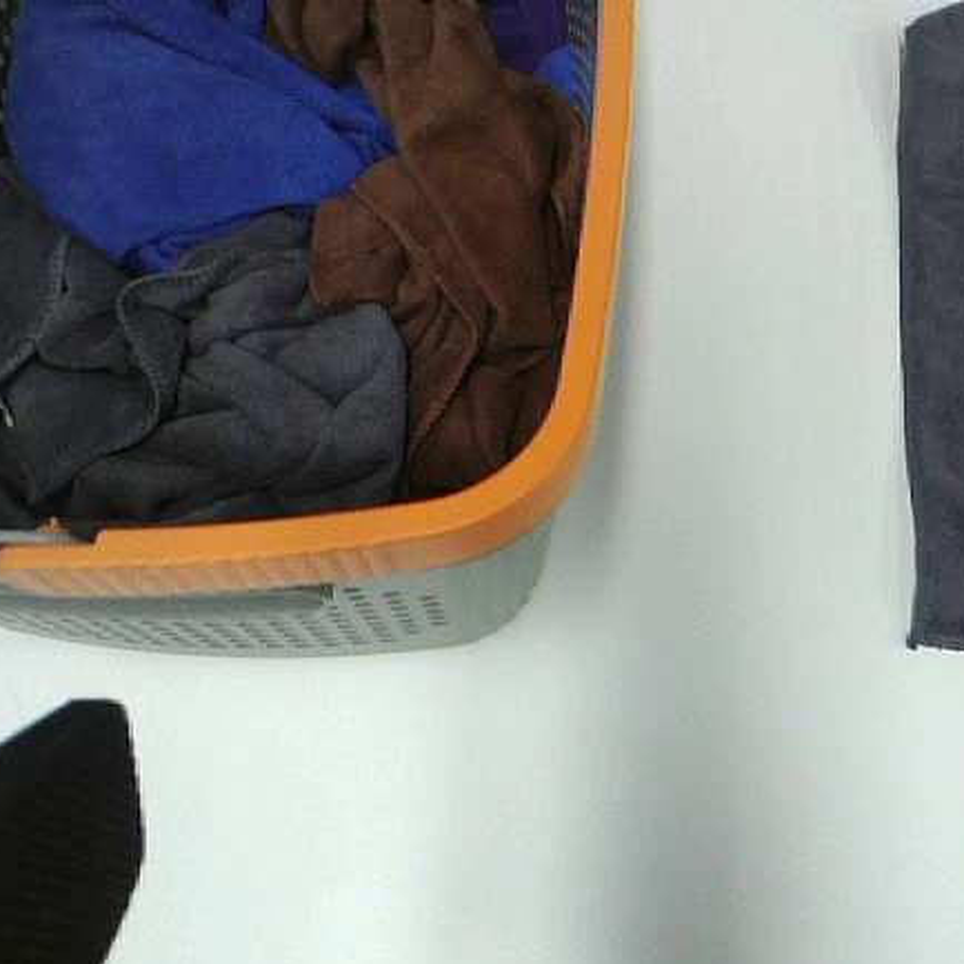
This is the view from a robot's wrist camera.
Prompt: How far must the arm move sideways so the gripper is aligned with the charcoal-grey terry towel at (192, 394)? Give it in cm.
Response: Left by 13.2 cm.

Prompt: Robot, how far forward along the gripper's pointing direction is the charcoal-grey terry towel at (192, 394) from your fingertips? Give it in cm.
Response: 28.9 cm.

